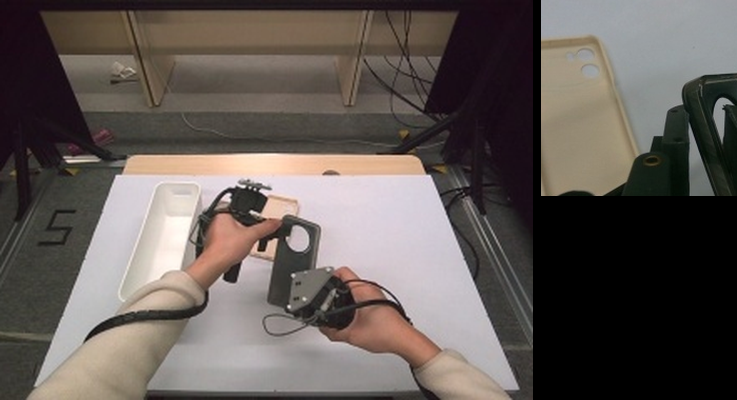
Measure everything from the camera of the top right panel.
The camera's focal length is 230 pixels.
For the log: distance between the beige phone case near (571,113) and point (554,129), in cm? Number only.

2.0

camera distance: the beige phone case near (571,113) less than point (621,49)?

Yes.

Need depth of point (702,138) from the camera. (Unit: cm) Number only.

10.0

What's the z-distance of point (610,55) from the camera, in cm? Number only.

27.4

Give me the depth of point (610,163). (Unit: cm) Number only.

21.3

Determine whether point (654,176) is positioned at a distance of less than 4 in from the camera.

Yes.

